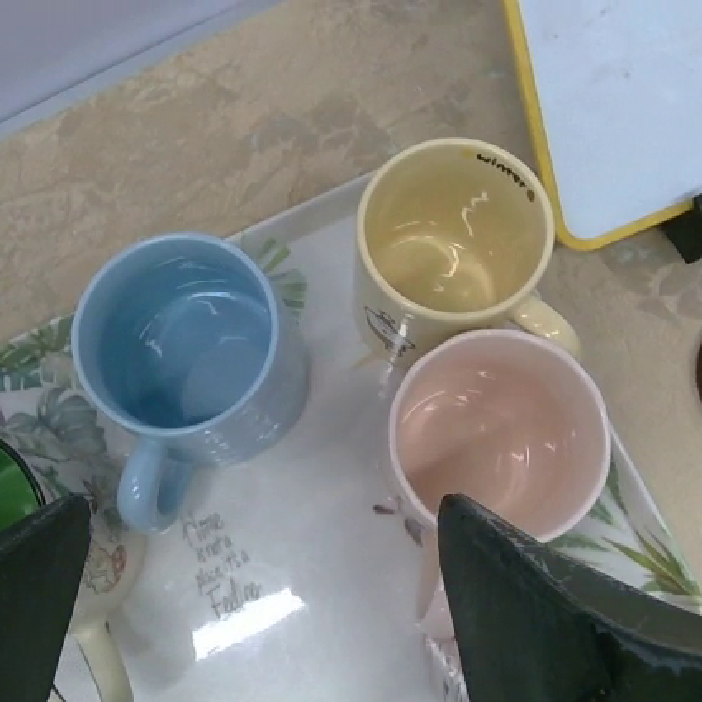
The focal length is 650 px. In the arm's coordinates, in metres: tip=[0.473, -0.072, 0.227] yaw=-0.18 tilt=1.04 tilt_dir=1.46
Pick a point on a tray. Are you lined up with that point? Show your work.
Tray: pixel (286, 673)
Going straight down, the gripper lands at: (319, 524)
Gap right in the picture: about -0.018 m
Gap up in the picture: about -0.076 m
Picture right, in the arm's axes = (cos(yaw), sin(yaw)) = (cos(-0.18), sin(-0.18)) = (0.984, -0.179)
Picture up, in the arm's axes = (-sin(yaw), cos(yaw)) = (0.179, 0.984)
Move = gap right * picture right + gap up * picture up = -0.018 * (0.984, -0.179) + (-0.076) * (0.179, 0.984) = (-0.031, -0.072) m
Target = tip + move = (0.473, -0.072) + (-0.031, -0.072) = (0.442, -0.144) m
Distance to move = sqrt((-0.031)^2 + (-0.072)^2) = 0.078 m
Lined up (within 0.02 m)? 0.078 >= 0.02, so no
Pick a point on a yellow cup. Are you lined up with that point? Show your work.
Yellow cup: pixel (456, 215)
Going straight down, the gripper lands at: (319, 524)
Gap right in the picture: about 0.072 m
Gap up in the picture: about 0.149 m
Picture right, in the arm's axes = (cos(yaw), sin(yaw)) = (cos(-0.18), sin(-0.18)) = (0.984, -0.179)
Picture up, in the arm's axes = (-sin(yaw), cos(yaw)) = (0.179, 0.984)
Move = gap right * picture right + gap up * picture up = 0.072 * (0.984, -0.179) + 0.149 * (0.179, 0.984) = (0.098, 0.134) m
Target = tip + move = (0.473, -0.072) + (0.098, 0.134) = (0.571, 0.062) m
Distance to move = sqrt(0.098^2 + 0.134^2) = 0.166 m
Lined up (within 0.02 m)? 0.166 >= 0.02, so no
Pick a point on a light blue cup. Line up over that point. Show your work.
Light blue cup: pixel (187, 346)
Going straight down, the gripper lands at: (319, 524)
Gap right in the picture: about -0.072 m
Gap up in the picture: about 0.097 m
Picture right, in the arm's axes = (cos(yaw), sin(yaw)) = (cos(-0.18), sin(-0.18)) = (0.984, -0.179)
Picture up, in the arm's axes = (-sin(yaw), cos(yaw)) = (0.179, 0.984)
Move = gap right * picture right + gap up * picture up = -0.072 * (0.984, -0.179) + 0.097 * (0.179, 0.984) = (-0.053, 0.108) m
Target = tip + move = (0.473, -0.072) + (-0.053, 0.108) = (0.420, 0.036) m
Distance to move = sqrt((-0.053)^2 + 0.108^2) = 0.120 m
Lined up before the move (within 0.02 m)? 0.120 >= 0.02, so no
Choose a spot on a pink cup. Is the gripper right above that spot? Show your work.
Pink cup: pixel (496, 420)
Going straight down, the gripper lands at: (319, 524)
Gap right in the picture: about 0.093 m
Gap up in the picture: about 0.053 m
Picture right, in the arm's axes = (cos(yaw), sin(yaw)) = (cos(-0.18), sin(-0.18)) = (0.984, -0.179)
Picture up, in the arm's axes = (-sin(yaw), cos(yaw)) = (0.179, 0.984)
Move = gap right * picture right + gap up * picture up = 0.093 * (0.984, -0.179) + 0.053 * (0.179, 0.984) = (0.101, 0.036) m
Target = tip + move = (0.473, -0.072) + (0.101, 0.036) = (0.574, -0.036) m
Distance to move = sqrt(0.101^2 + 0.036^2) = 0.107 m
Lined up (within 0.02 m)? 0.107 >= 0.02, so no
